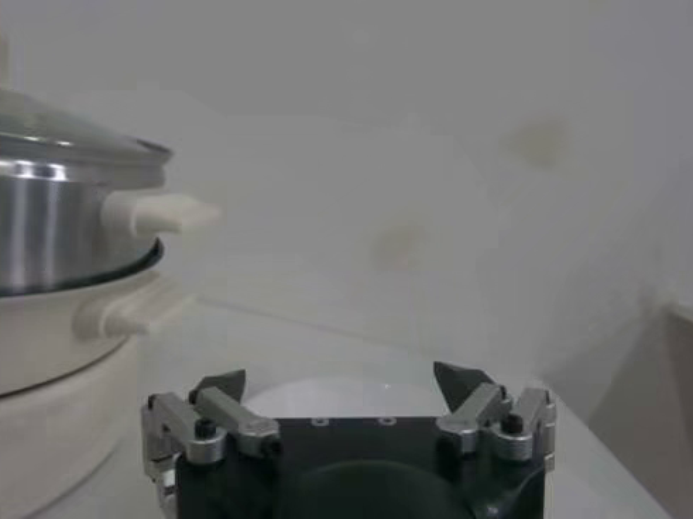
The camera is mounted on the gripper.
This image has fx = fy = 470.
How far is the point at (450, 37) from where the picture was taken? I need it in cm. Reply in plain English.
Answer:
I'd say 60.6 centimeters.
How far is the point at (288, 206) from where the picture was taken? I need it in cm. Reply in plain English.
Answer:
I'd say 65.1 centimeters.
How far is the point at (315, 164) from where the picture was taken? I need it in cm. Reply in plain English.
Answer:
I'd say 64.0 centimeters.
How far is the point at (123, 189) from where the picture was taken? I need it in cm. Reply in plain English.
Answer:
I'd say 25.6 centimeters.
